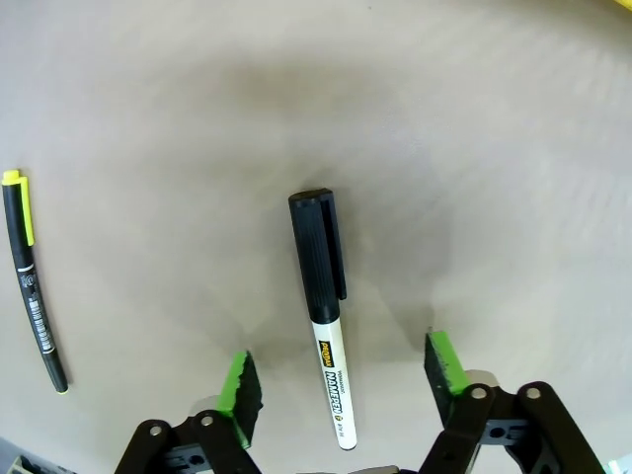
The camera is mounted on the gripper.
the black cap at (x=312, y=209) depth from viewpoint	4.8 inches
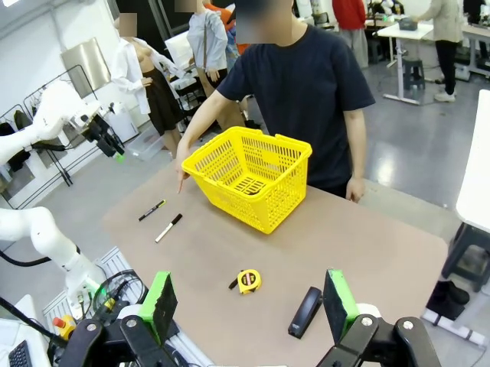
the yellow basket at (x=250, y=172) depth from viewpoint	40.6 inches
